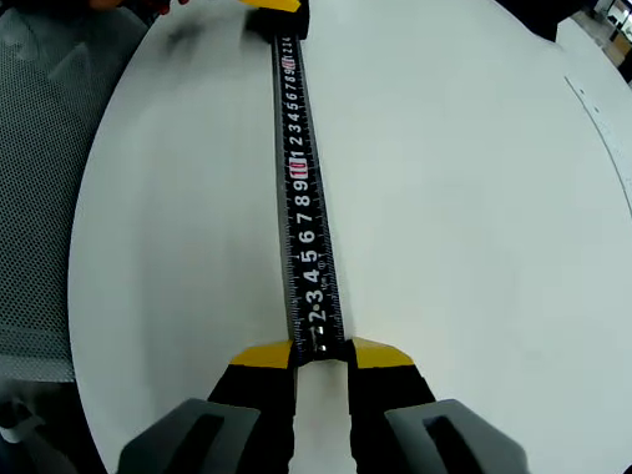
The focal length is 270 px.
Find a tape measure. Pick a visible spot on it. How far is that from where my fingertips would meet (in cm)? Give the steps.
Where the fingertips would meet: at (321, 336), depth ≈ 12.5 cm
Tape measure: at (311, 278), depth ≈ 12.2 cm
Ahead = object depth - fingertip depth = 12.2 - 12.5 = -0.3 cm
Right of the fingertips ≈ -0.5 cm
Down from the fingertips ≈ -3.2 cm
Distance = sqrt(ahead^2 + right^2 + down^2) = sqrt((-0.3)^2 + (-0.5)^2 + (-3.2)^2) = 3.3 cm
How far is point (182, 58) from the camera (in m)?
0.21
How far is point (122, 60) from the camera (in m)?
0.23
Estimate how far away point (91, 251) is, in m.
0.14
